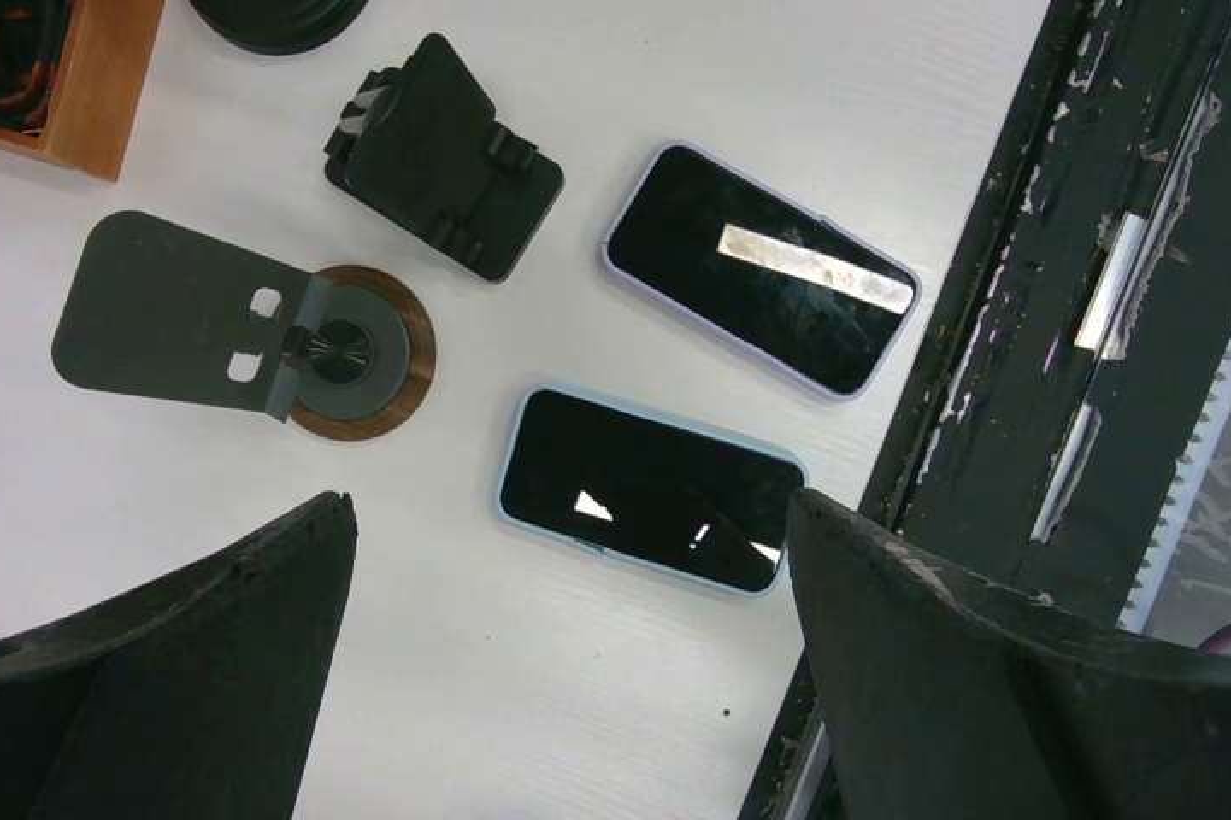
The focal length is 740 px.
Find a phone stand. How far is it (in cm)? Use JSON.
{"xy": [200, 325], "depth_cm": 29.5}
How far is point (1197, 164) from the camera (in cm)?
35.4
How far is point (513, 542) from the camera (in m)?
0.391
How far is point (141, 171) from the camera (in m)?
0.406
